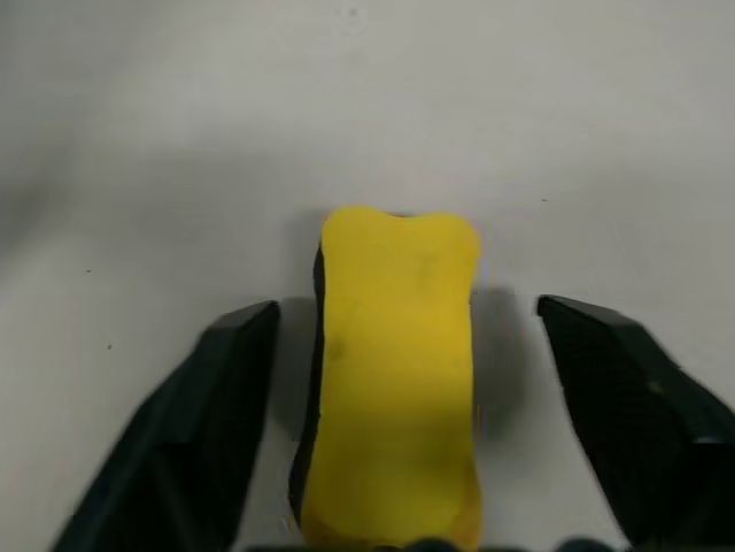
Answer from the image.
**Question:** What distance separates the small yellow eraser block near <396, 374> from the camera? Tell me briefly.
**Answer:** The depth of the small yellow eraser block near <396, 374> is 84 millimetres.

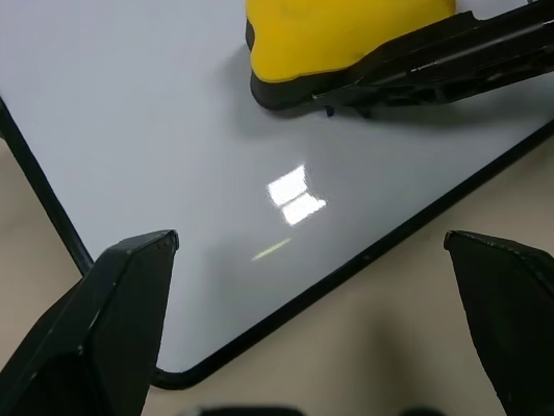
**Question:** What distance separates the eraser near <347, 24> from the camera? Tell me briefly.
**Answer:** The depth of the eraser near <347, 24> is 129 millimetres.

